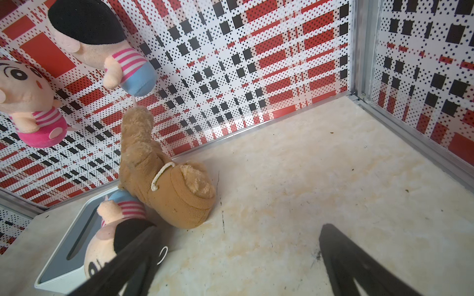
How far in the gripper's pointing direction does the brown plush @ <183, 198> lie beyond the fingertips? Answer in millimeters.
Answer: 146 millimeters
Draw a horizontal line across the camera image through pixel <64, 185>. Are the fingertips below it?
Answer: Yes
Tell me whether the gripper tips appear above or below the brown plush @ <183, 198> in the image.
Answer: Below
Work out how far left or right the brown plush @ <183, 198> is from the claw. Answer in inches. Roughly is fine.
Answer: Left: 4 inches
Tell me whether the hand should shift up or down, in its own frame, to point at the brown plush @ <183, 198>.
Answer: Down
